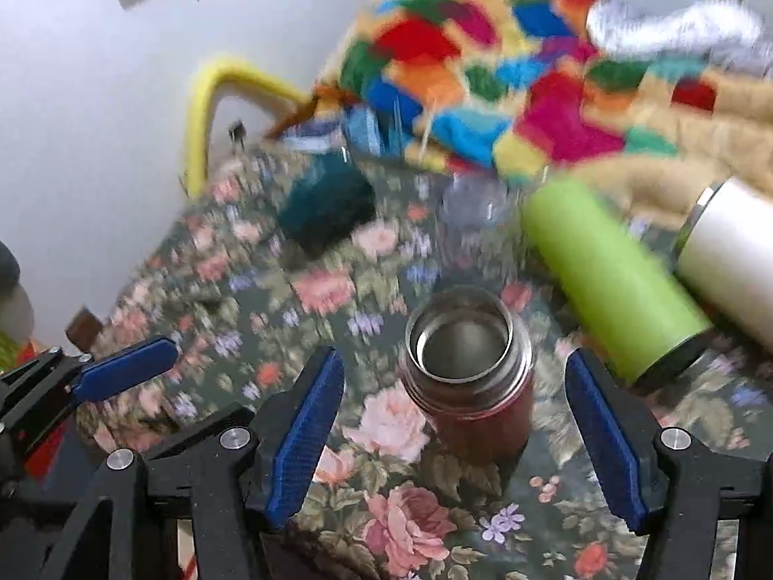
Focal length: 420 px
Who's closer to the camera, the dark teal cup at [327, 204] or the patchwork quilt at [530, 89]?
The dark teal cup.

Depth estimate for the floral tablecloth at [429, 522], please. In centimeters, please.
Around 22.1 cm.

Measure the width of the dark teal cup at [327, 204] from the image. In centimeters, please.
Around 9.2 cm.

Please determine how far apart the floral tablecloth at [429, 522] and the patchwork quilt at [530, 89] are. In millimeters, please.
Around 702 mm.

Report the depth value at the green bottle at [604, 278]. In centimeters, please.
Around 25.5 cm.

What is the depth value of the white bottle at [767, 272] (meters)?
Around 0.214 m.

